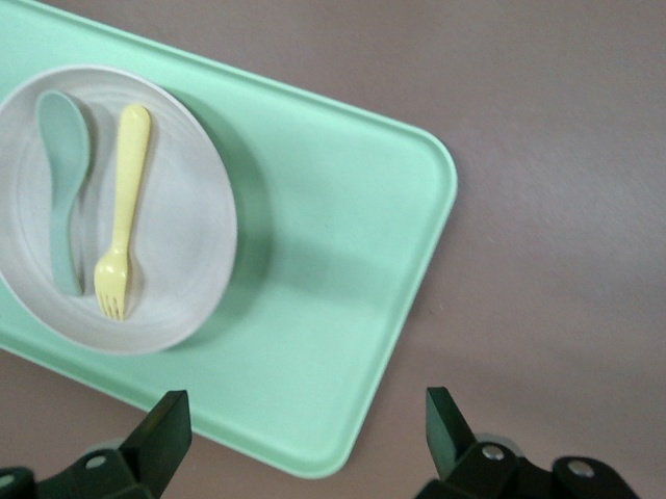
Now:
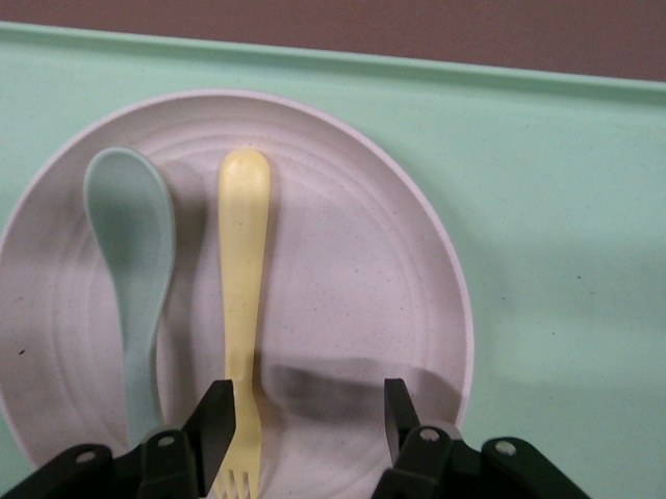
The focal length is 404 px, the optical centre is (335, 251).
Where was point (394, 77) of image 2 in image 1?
[232, 77]
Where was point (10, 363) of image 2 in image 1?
out of view
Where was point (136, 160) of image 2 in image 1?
[66, 102]
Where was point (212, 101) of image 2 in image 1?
[112, 75]
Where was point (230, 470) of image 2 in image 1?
[106, 295]
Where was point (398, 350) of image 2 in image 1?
[213, 246]
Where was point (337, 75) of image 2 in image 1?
[200, 69]
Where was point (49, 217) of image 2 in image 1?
[17, 125]
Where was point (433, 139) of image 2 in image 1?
[250, 122]
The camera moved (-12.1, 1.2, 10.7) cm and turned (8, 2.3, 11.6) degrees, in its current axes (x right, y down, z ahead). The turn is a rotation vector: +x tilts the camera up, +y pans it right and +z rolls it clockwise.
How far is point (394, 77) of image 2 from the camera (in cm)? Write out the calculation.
In image 1: (232, 77)
Lens distortion: small
With the camera's turn undone = (232, 77) rotated by (-8, -2.3, -11.6) degrees = (193, 163)
Disparity in x = 193 − 394 = -201 px
Pixels from centre = 193 − 335 = -142 px
Depth = (focal length × move right − pixels from centre × move ahead) ÷ disparity = (404 × (-12.1) − (-142) × 10.7) ÷ (-201) = (-4888.4 − (-1519.4)) ÷ (-201) = -3369 ÷ (-201) = 16.8 cm
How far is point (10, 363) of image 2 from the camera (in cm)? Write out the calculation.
In image 1: out of view, so can't triangulate
Estimated depth ≈ 16.6 cm
